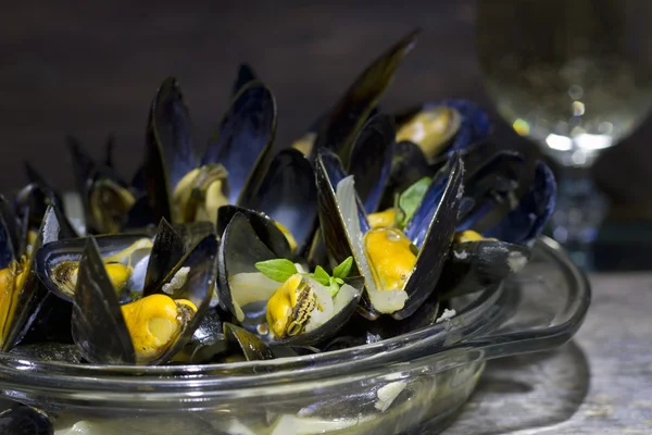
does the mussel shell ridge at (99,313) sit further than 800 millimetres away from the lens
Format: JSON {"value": false}
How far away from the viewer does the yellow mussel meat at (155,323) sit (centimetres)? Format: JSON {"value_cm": 34}
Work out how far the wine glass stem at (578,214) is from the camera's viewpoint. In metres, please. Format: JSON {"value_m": 0.68}
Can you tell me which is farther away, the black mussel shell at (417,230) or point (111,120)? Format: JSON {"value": "point (111,120)"}
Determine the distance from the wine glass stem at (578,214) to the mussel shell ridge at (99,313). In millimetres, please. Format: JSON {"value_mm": 415}
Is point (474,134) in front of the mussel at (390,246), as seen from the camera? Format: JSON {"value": false}
